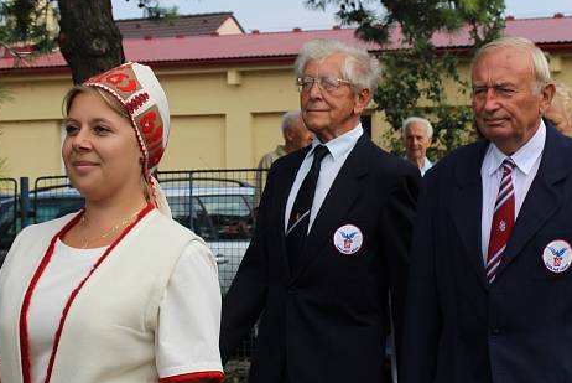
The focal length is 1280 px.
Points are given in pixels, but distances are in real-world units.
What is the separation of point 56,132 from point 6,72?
1830 centimetres

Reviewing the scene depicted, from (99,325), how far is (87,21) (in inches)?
210

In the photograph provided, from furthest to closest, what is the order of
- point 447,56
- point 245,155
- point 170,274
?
point 245,155
point 447,56
point 170,274

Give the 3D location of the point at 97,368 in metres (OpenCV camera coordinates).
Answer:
(-0.43, 0.40, 2.93)

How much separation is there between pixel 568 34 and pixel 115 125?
71.4 feet

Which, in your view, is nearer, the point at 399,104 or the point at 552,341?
the point at 552,341

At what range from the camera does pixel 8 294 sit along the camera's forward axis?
3.12 m

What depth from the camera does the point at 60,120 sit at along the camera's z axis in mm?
25972

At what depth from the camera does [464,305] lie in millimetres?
4118

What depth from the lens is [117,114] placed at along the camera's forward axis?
3121mm

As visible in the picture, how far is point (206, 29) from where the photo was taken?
36376 millimetres

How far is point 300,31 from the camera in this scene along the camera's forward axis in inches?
1092

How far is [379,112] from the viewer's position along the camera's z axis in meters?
21.2

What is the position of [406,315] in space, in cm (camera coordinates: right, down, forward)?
(41, 42, 430)

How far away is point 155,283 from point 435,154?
1424 cm

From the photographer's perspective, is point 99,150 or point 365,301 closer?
point 99,150

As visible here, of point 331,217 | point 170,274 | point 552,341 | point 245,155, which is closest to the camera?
point 170,274

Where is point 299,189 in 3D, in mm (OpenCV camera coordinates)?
(51, -10, 4966)

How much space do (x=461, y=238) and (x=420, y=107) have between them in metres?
14.6

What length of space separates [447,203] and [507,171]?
0.22 meters

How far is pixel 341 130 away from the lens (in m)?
4.95

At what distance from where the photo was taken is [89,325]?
2.93 meters
